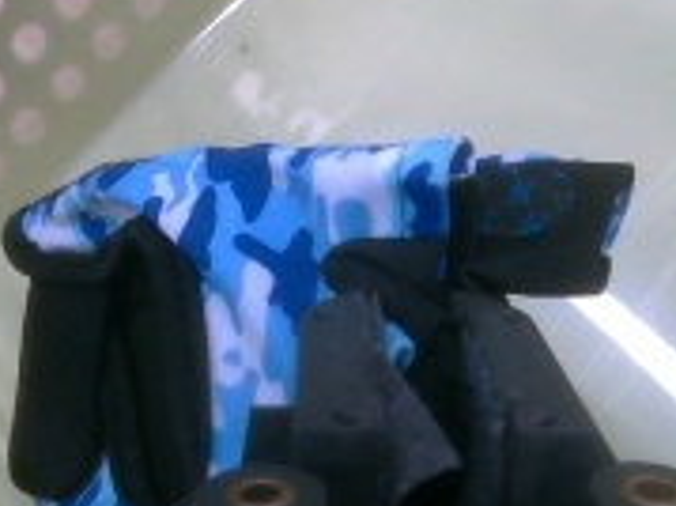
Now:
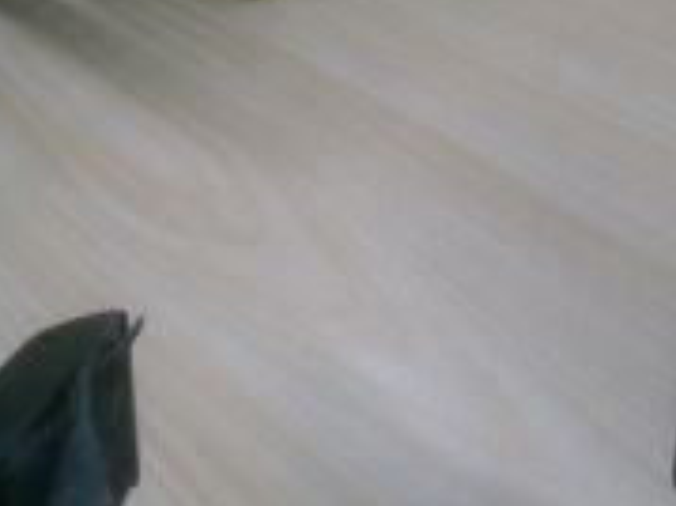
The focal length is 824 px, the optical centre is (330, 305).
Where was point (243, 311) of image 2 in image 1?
out of view
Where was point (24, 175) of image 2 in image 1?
out of view
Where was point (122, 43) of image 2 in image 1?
out of view
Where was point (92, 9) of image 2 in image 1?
out of view
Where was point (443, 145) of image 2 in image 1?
out of view
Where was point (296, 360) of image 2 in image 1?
out of view
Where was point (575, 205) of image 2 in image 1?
out of view
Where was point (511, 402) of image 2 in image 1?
out of view
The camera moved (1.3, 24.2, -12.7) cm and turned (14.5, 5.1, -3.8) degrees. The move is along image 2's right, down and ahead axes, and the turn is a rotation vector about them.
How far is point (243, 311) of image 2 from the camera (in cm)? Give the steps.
In image 1: out of view, so can't triangulate
Depth by eye ≈ 17.1 cm
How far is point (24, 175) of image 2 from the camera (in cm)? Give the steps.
In image 1: out of view, so can't triangulate
Depth by eye ≈ 21.0 cm
